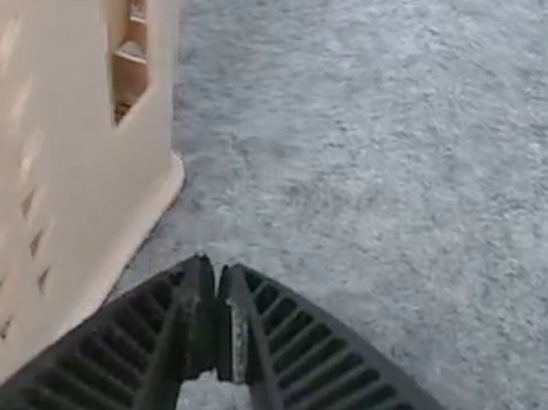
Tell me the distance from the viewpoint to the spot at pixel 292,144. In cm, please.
28.9cm
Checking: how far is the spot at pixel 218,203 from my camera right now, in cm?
26.7cm
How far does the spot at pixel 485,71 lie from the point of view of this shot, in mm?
327mm
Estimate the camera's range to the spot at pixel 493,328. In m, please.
0.240m
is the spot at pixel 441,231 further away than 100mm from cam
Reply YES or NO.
YES
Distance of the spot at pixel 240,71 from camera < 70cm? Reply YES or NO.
YES
